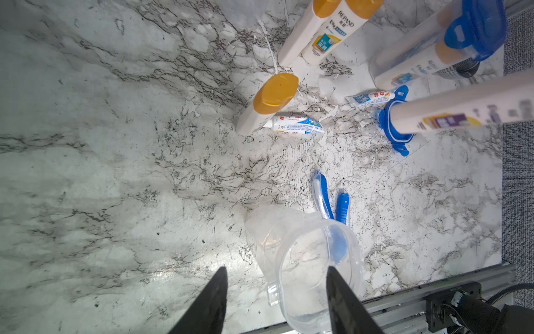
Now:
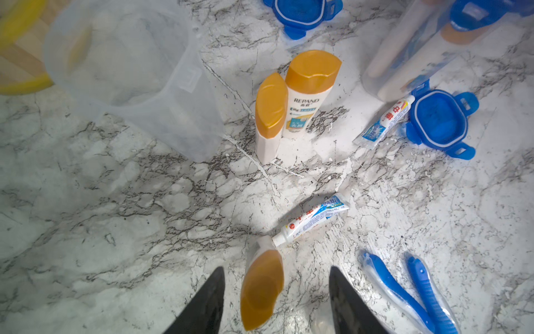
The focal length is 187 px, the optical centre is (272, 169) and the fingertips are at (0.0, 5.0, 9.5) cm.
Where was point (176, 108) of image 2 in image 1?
out of view
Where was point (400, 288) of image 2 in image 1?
[329, 206]
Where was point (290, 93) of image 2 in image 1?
[341, 3]
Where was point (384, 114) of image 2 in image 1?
[373, 92]
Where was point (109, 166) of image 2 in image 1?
out of view
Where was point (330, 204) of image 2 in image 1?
[313, 121]
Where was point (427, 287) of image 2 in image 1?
[343, 215]
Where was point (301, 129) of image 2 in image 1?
[321, 54]
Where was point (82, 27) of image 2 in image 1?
out of view
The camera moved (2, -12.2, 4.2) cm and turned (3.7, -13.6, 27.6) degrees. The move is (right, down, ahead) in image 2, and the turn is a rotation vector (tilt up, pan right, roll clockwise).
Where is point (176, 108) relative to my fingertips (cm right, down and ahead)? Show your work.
Same point in image 1: out of view, so can't triangulate
Estimated depth: about 12.2 cm
Right of the camera: about -6.3 cm
Down from the camera: about -3.8 cm
Offset = (right, down, depth) - fingertips = (-6.3, -3.8, 12.2) - (0.0, 5.0, 9.5) = (-6.3, -8.8, 2.7) cm
Between the fingers? no
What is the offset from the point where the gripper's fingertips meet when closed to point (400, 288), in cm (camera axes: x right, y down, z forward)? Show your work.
Same point in image 1: (329, 206)
Lens distortion: small
Without the rotation = (329, 206) rotated by (-3.7, 13.6, -27.6) degrees = (397, 177)
Parallax in y = 177 - 288 = -111 px
Pixels from centre = 177 - 169 = 8 px
Depth = (focal length * move down - pixels from centre * move ahead) / parallax = (187 * (-12.2) - 8 * 4.2) / (-111) = (-2281.4 - 33.6) / (-111) = -2315 / (-111) = 20.9 cm
Right of the camera: about 14.4 cm
Down from the camera: about 12.5 cm
Offset = (right, down, depth) - fingertips = (14.4, 12.5, 20.9) - (0.0, 5.0, 9.5) = (14.4, 7.5, 11.4) cm
Between the fingers? no
